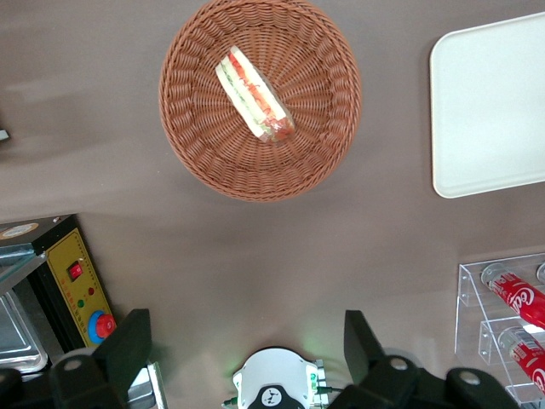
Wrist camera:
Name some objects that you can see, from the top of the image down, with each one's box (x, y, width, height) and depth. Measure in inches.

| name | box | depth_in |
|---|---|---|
| brown wicker basket | [159, 0, 202, 202] | 19.5 |
| white plastic tray | [430, 13, 115, 185] | 20.3 |
| wrapped sandwich | [215, 46, 80, 96] | 16.9 |
| black and yellow machine | [0, 215, 116, 145] | 20.1 |
| clear acrylic rack | [455, 253, 90, 155] | 26.9 |
| red soda bottle | [481, 263, 64, 66] | 20.8 |
| red soda bottle | [498, 327, 47, 67] | 21.8 |

